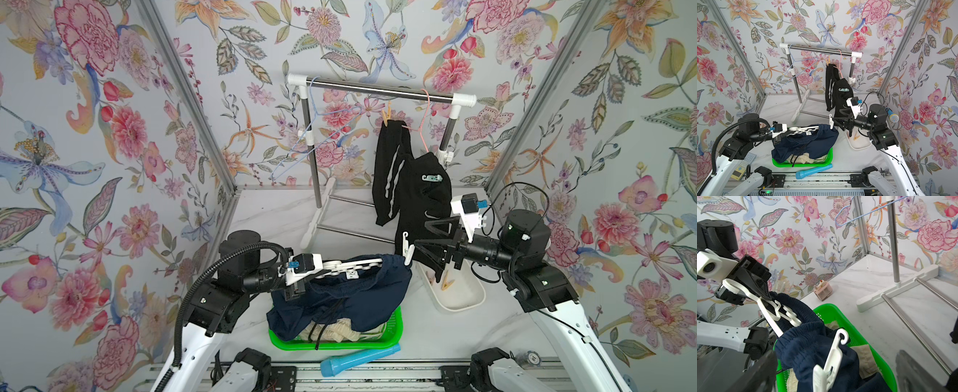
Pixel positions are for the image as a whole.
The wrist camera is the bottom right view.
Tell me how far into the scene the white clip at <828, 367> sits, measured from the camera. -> 5.8 in
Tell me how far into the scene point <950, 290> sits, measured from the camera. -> 19.9 in
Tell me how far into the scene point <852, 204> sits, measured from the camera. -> 30.8 in
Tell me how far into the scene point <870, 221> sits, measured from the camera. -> 31.0 in
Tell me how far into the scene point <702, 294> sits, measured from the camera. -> 27.1 in
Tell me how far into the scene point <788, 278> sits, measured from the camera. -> 32.8 in
